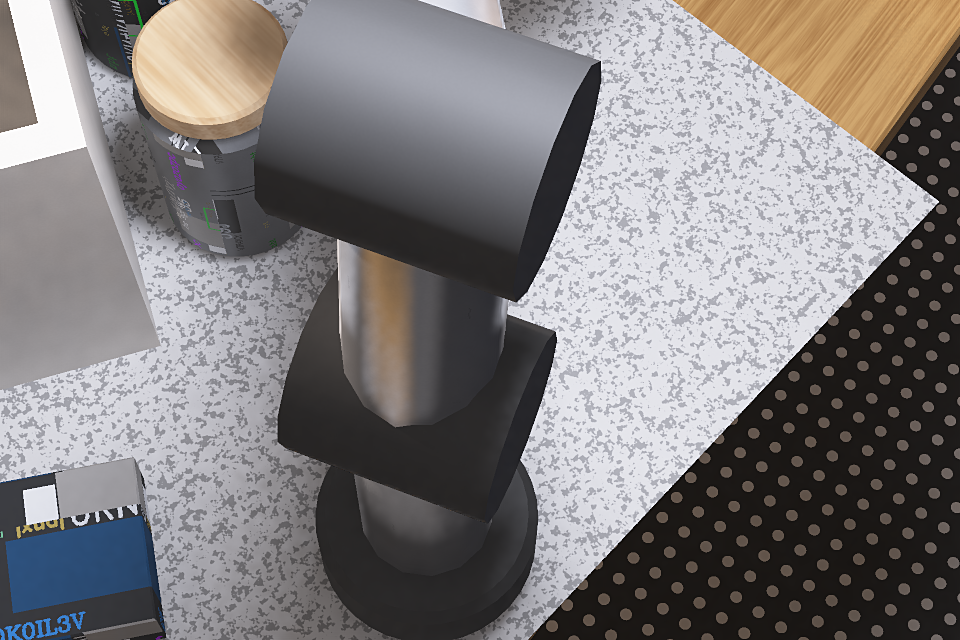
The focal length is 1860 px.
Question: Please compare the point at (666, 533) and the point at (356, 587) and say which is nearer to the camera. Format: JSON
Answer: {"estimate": "point at (356, 587)"}

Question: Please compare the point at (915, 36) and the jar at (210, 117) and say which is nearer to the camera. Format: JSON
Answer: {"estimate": "jar at (210, 117)"}

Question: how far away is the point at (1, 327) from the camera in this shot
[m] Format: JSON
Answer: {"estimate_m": 0.734}

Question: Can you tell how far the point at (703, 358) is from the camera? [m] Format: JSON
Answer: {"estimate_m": 0.791}

